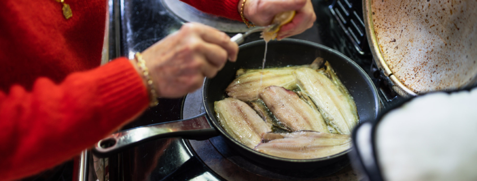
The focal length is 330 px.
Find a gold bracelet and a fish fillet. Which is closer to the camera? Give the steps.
Gold bracelet: pixel (147, 79), depth ≈ 36.6 cm
Fish fillet: pixel (305, 145), depth ≈ 51.8 cm
Depths: 36.6 < 51.8
Closer: gold bracelet
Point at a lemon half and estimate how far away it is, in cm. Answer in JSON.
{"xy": [280, 22], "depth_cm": 51.2}
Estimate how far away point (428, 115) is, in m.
0.274
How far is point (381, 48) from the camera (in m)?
0.616
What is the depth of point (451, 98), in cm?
28.2
